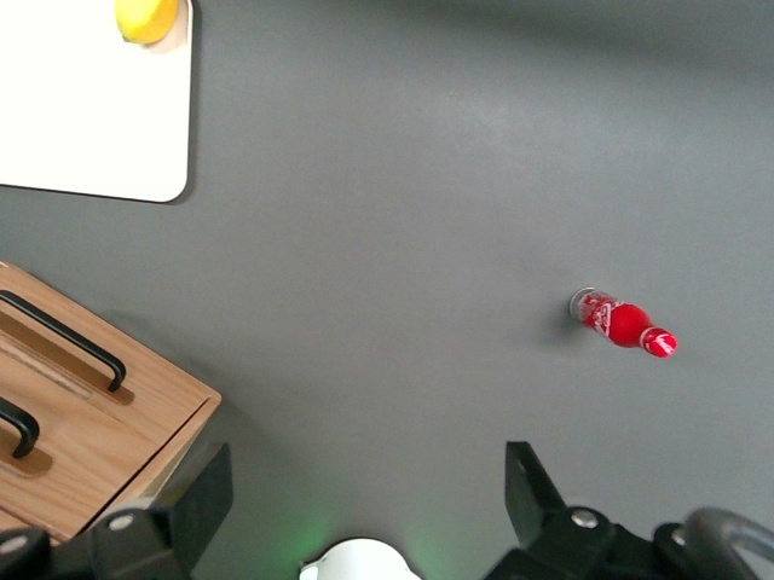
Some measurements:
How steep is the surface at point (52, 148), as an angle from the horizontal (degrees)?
~1 degree
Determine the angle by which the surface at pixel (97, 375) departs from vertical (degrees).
~6 degrees
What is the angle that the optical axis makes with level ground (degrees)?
~79 degrees
